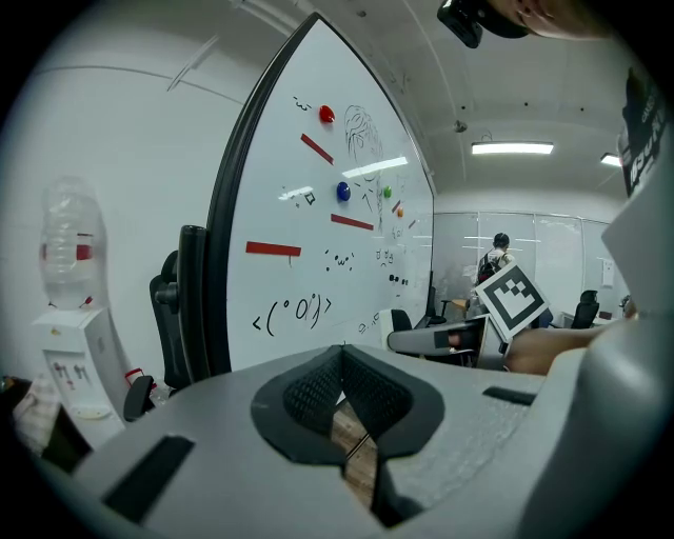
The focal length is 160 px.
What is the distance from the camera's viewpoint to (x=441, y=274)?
2673mm

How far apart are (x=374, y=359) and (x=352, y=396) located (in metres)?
0.031

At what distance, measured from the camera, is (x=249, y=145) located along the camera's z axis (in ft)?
0.399

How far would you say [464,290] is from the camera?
2430 mm

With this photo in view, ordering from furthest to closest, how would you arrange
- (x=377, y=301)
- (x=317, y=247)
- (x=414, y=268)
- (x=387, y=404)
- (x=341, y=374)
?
(x=414, y=268) > (x=377, y=301) > (x=317, y=247) > (x=341, y=374) > (x=387, y=404)

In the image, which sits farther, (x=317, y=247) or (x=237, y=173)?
(x=317, y=247)

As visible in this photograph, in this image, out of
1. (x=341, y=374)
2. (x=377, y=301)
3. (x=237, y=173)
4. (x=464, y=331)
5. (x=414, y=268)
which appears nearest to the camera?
(x=341, y=374)

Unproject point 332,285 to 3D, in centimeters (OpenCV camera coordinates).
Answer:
(-0.8, 2.6, 23.7)

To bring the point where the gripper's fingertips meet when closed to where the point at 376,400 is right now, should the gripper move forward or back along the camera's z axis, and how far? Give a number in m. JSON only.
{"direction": "back", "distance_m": 0.043}

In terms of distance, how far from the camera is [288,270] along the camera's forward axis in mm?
176

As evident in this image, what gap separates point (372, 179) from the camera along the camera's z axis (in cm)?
30.7

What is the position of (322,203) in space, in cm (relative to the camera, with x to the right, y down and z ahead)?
(-2.0, -8.9, 20.8)

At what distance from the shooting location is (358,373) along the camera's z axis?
81 millimetres

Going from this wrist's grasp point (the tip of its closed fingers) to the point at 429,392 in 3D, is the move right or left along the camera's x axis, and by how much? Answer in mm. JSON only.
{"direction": "right", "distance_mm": 28}

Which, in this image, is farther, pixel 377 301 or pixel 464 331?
pixel 377 301

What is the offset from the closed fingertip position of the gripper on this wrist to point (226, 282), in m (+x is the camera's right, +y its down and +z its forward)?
(-0.107, -0.041, 0.015)

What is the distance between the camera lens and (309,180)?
0.608 ft

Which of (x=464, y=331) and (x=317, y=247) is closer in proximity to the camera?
(x=464, y=331)

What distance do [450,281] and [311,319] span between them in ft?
10.468

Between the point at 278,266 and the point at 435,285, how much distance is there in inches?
126.95

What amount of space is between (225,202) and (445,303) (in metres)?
2.783

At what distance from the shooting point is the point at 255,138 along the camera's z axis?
0.125 m

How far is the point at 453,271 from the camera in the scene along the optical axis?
2558 mm

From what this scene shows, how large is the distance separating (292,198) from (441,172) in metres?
3.651

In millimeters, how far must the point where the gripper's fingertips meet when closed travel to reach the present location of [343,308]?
157

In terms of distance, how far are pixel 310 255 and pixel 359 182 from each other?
17.6 cm

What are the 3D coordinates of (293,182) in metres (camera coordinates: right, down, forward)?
(-0.052, -0.100, 0.168)
